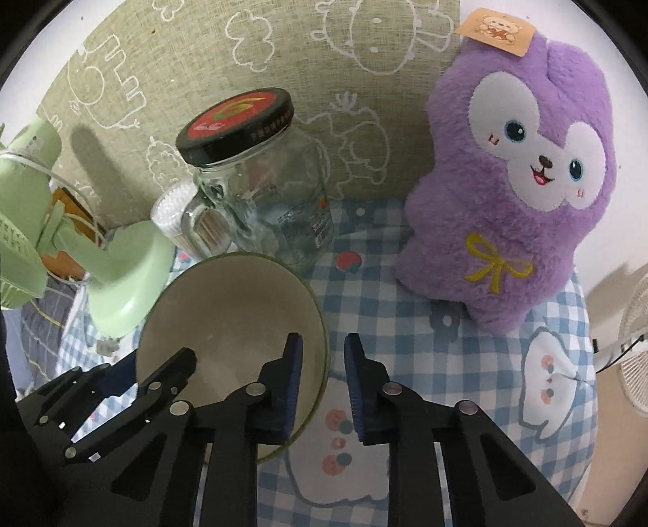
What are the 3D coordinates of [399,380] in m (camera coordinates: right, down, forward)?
(0.054, 0.071, 0.159)

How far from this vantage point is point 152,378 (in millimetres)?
102

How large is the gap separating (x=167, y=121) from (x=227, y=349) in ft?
0.710

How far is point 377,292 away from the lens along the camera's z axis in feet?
0.643

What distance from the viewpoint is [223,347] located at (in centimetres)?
16.0

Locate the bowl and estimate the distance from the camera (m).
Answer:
[235, 312], 0.160 m

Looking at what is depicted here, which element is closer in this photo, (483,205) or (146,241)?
(483,205)

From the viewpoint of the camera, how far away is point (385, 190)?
226 mm

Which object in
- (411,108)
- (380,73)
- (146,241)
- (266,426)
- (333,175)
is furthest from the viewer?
(146,241)

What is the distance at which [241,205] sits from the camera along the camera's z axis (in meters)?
0.134

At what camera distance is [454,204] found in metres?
0.121

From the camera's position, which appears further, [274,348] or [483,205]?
[274,348]

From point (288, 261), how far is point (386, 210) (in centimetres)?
11.0

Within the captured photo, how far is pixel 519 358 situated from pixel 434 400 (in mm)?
81

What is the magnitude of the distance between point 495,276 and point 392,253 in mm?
101

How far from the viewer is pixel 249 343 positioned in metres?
0.159

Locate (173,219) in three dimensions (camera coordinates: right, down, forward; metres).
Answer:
(-0.129, -0.051, 0.184)

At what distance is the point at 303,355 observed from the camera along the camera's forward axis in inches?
4.86

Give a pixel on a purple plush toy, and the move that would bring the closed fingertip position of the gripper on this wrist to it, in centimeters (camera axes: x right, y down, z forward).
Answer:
[519,183], offset (9.4, -8.3, -4.3)

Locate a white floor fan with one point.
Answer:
(632, 345)
